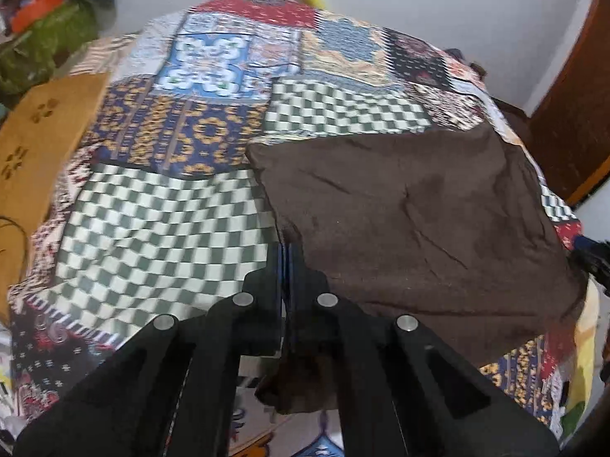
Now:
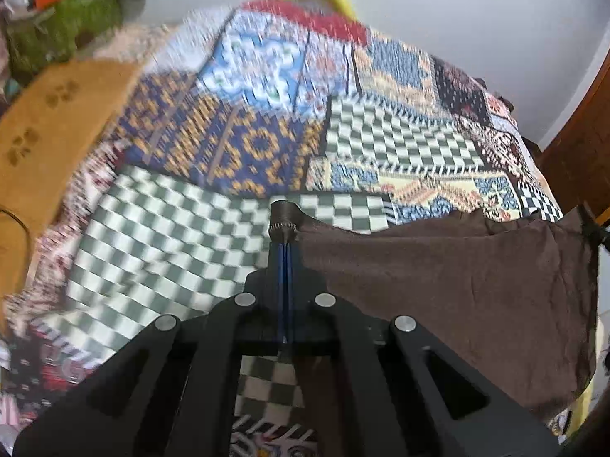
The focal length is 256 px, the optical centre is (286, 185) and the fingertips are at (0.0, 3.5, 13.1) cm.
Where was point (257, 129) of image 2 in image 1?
[206, 118]
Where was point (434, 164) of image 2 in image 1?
[374, 130]
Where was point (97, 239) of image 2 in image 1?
[77, 226]
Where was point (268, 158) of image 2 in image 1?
[216, 142]
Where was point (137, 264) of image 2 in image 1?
[109, 242]
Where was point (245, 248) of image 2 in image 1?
[193, 219]
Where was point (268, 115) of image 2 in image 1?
[216, 104]
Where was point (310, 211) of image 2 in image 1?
[246, 182]
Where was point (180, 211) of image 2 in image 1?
[142, 195]
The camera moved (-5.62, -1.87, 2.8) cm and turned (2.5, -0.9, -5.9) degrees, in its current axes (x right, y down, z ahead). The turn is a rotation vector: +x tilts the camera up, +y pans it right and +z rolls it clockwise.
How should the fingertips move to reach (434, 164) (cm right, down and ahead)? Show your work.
In image 1: (374, 130)
Lens distortion: too large to triangulate
Depth: about 26.2 cm
Right of the camera: about 17.2 cm
Down from the camera: about -2.5 cm
Offset = (right, down, depth) - fingertips = (17.2, -2.5, 26.2) - (0.0, 3.5, 13.1) = (17.2, -6.0, 13.1) cm
Is that point where the fingertips would close? no
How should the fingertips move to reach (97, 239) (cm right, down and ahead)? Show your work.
In image 1: (77, 226)
Lens distortion: too large to triangulate
Depth: about 17.5 cm
Right of the camera: about -16.5 cm
Down from the camera: about 4.7 cm
Offset = (right, down, depth) - fingertips = (-16.5, 4.7, 17.5) - (0.0, 3.5, 13.1) = (-16.5, 1.2, 4.4) cm
Is that point where the fingertips would close? no
